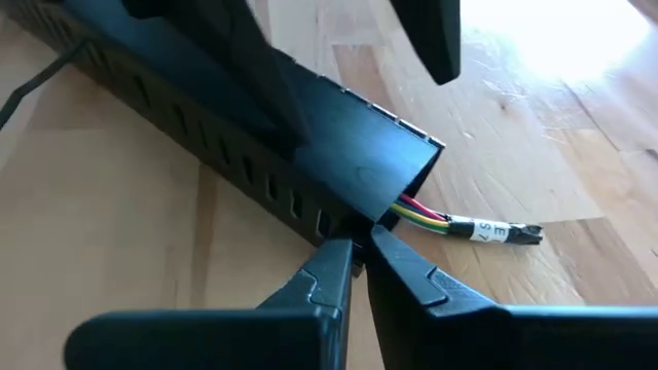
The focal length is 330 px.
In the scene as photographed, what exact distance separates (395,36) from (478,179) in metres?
0.14

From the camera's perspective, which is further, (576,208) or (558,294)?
(576,208)

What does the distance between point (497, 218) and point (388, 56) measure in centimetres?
14.4

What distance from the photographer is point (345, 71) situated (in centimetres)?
23.5

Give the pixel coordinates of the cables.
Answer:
[453,223]

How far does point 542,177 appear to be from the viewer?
0.648ft

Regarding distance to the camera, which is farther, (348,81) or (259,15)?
(259,15)

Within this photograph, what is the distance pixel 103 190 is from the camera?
15.9 cm

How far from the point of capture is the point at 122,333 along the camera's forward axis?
0.114 feet

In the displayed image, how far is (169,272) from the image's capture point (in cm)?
14.0

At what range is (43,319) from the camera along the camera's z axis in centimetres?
12.5

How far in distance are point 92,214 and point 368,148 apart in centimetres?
12.9

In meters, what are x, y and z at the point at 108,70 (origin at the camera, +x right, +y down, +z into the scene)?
(-0.111, -0.058, 0.166)

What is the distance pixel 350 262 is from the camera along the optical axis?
0.259 ft

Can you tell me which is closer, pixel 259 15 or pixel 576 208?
pixel 576 208

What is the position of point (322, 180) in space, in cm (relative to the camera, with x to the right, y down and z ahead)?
(-0.2, -0.2, 11.1)

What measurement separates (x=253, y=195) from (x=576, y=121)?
228 mm

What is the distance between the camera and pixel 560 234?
0.575 feet
